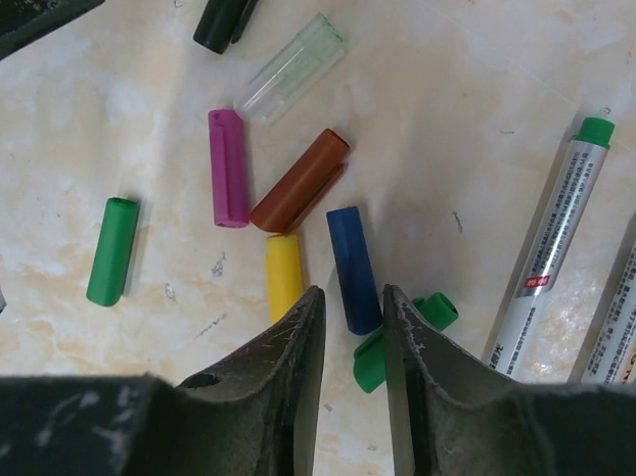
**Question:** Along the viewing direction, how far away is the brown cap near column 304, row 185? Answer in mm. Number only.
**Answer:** 149

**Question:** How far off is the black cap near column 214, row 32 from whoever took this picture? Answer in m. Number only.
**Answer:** 0.150

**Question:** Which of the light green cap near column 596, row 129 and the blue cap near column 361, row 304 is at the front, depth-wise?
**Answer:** light green cap

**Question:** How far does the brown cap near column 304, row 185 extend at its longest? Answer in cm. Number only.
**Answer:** 4.1

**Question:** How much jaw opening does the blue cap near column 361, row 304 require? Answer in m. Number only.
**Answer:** 0.012

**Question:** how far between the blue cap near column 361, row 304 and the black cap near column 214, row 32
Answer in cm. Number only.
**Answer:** 10.6

